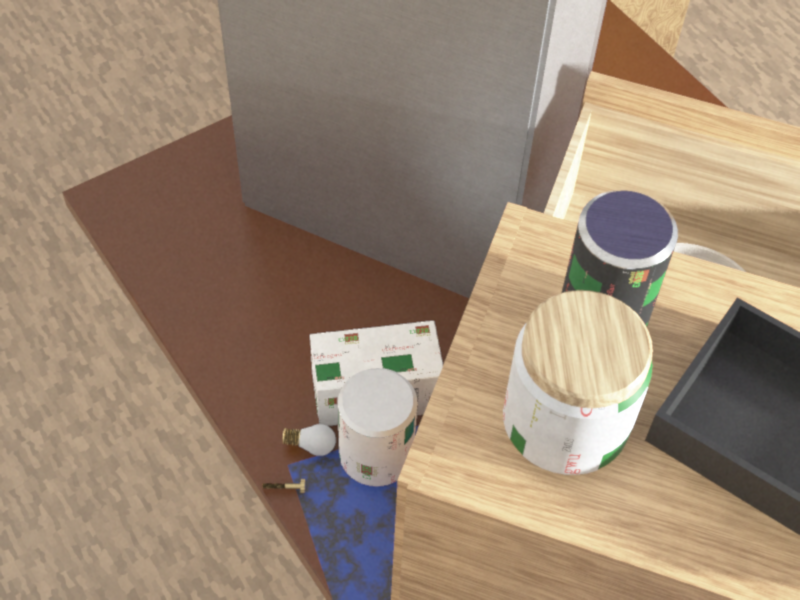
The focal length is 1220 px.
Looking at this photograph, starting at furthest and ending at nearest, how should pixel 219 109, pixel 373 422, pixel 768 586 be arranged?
pixel 219 109 → pixel 373 422 → pixel 768 586

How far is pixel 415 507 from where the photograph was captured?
0.85 metres

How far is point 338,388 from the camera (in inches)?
46.68

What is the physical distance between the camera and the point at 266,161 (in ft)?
4.32

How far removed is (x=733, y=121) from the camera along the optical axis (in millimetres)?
1059

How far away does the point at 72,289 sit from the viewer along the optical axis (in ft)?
8.05

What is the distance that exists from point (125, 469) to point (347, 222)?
1.07 meters

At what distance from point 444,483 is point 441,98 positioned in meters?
0.42

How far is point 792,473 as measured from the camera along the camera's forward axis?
842mm

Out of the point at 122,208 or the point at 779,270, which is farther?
the point at 122,208

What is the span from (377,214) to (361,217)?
25mm

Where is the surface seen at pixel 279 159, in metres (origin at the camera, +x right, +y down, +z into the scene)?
(-0.128, -0.150, 1.302)

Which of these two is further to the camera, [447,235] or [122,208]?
[122,208]

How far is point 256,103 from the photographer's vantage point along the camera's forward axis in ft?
4.09

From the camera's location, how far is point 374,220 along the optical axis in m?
1.31

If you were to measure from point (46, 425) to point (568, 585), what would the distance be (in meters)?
1.61

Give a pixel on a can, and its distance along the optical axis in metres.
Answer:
(622, 249), 0.798 metres

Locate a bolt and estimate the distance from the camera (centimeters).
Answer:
[286, 486], 119.4 centimeters

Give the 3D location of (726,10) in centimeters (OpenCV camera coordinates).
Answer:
(79.1, -70.2, 296.5)
